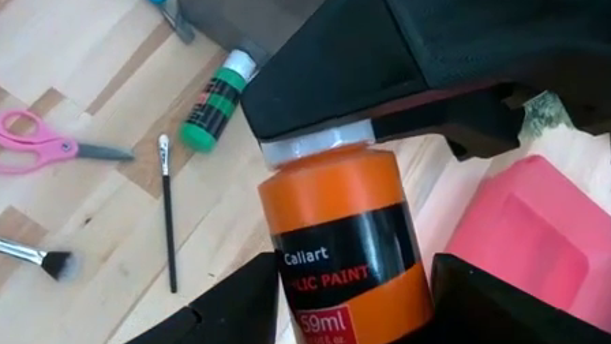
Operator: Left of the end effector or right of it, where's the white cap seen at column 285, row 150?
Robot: For the white cap seen at column 285, row 150, it's left.
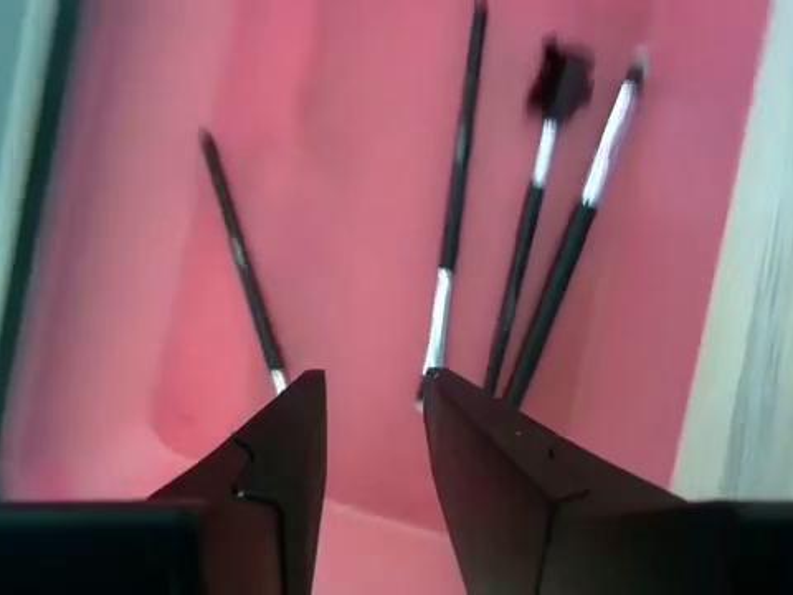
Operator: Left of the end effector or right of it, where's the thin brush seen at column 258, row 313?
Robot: For the thin brush seen at column 258, row 313, it's left.
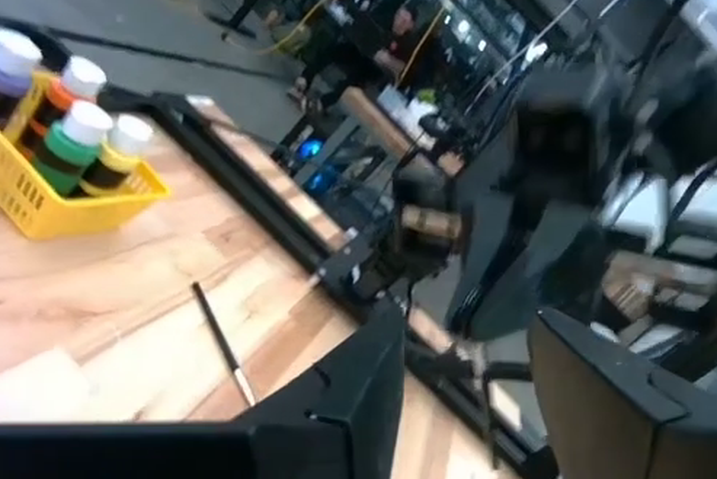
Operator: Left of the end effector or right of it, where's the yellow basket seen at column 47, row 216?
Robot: For the yellow basket seen at column 47, row 216, it's left.
